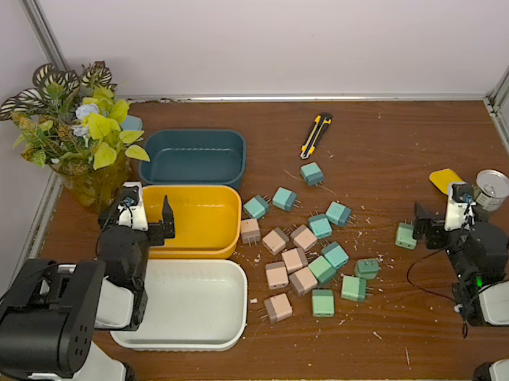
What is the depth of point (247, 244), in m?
0.943
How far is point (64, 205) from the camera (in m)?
1.039
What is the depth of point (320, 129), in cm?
114.6
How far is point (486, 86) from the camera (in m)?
1.226
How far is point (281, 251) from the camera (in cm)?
92.8
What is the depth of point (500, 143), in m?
1.153
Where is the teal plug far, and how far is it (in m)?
(313, 173), 1.044 m
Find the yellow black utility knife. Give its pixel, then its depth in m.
(321, 123), 1.156 m
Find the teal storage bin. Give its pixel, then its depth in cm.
(174, 156), 110.5 cm
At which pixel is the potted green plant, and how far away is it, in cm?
(79, 127), 82.6 cm
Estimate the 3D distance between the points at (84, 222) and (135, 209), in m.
0.283
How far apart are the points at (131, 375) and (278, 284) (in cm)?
31.3
